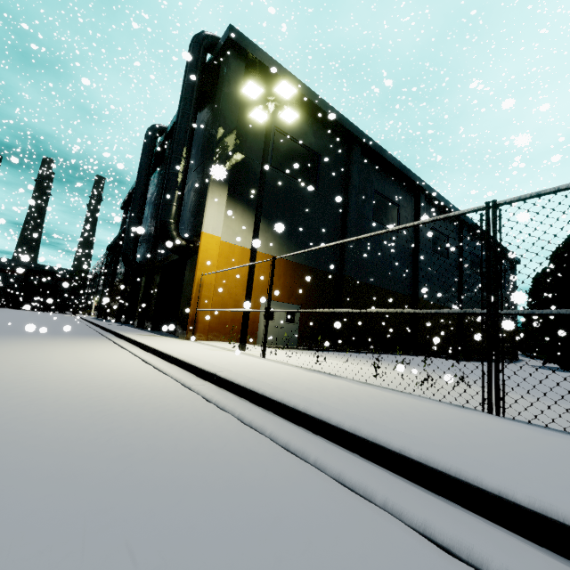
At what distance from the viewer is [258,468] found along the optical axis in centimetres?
224

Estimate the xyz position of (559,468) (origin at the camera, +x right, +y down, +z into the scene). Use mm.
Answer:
(2098, 1397, 2176)

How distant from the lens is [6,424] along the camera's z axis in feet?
8.45

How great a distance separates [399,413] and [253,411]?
68.4 inches

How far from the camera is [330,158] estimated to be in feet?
65.3

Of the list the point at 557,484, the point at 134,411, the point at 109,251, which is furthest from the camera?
the point at 109,251

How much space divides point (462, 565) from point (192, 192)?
18.2 meters

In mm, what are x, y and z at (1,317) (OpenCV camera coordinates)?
(-20746, 2377, 20844)

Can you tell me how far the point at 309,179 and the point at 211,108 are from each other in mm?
7231

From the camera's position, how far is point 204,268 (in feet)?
43.2

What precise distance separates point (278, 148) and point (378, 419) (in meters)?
17.2

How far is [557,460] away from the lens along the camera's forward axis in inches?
92.4

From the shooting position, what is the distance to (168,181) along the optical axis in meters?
13.9

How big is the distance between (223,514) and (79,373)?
15.3 feet

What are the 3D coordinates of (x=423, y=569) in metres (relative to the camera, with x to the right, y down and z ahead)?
(0.68, 1.40, 1.40)

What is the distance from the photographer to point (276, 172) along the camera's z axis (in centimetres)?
1681

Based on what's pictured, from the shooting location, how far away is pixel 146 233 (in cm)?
2598

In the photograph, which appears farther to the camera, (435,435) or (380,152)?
(380,152)

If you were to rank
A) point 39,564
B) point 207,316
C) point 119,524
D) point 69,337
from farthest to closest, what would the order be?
point 69,337
point 207,316
point 119,524
point 39,564

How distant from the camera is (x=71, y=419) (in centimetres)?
288

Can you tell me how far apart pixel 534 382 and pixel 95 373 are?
1421cm

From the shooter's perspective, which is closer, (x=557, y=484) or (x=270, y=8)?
(x=557, y=484)
